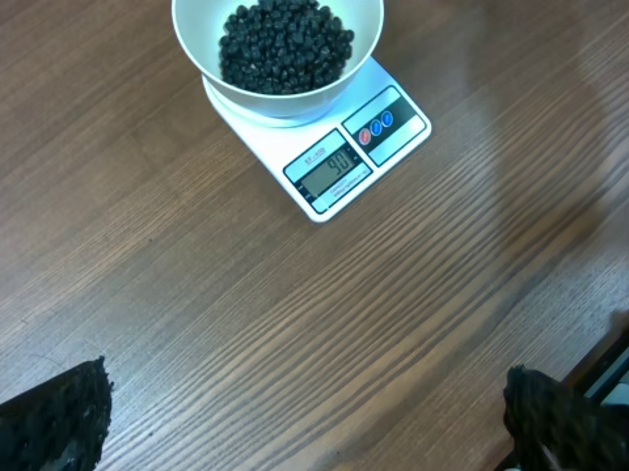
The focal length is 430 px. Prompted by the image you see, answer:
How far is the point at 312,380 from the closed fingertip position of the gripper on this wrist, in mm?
294

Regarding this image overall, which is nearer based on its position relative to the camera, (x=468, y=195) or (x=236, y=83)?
(x=236, y=83)

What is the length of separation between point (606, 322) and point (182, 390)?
1.292ft

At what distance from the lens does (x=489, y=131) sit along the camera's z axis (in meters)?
0.430

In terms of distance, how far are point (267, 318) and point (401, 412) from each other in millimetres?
144

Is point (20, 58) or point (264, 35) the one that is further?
point (20, 58)

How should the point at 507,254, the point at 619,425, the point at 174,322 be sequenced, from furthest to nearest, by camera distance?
the point at 507,254 → the point at 174,322 → the point at 619,425

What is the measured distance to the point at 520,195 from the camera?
16.41 inches

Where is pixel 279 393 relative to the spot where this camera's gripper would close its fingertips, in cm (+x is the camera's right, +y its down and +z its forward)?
(-3.0, 10.4, 27.5)

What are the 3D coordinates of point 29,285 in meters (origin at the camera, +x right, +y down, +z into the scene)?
(-0.257, 0.045, 0.381)

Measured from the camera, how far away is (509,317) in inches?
15.43

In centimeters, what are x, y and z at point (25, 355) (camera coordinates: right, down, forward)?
(-25.2, 10.5, 36.9)

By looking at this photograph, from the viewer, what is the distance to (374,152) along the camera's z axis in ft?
1.314

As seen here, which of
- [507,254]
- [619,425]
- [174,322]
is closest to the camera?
[619,425]

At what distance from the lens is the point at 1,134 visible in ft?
1.344

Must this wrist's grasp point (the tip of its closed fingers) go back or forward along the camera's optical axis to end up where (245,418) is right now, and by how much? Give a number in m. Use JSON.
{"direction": "forward", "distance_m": 0.270}

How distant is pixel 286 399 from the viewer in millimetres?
370

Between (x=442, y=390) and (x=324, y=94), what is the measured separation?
27.4cm

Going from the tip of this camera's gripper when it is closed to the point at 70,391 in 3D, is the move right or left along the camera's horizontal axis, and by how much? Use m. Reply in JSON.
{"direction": "left", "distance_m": 0.047}

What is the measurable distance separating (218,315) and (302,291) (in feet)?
0.257

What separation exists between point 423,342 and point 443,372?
3.1cm

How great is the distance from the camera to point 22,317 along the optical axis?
376mm

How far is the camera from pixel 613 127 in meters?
0.437

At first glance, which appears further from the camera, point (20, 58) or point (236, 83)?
point (20, 58)

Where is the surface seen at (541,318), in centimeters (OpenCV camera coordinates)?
(21.2, 7.8, 39.3)

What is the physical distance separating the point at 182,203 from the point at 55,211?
0.118 m

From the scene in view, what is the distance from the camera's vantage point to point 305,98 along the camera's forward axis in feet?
1.079
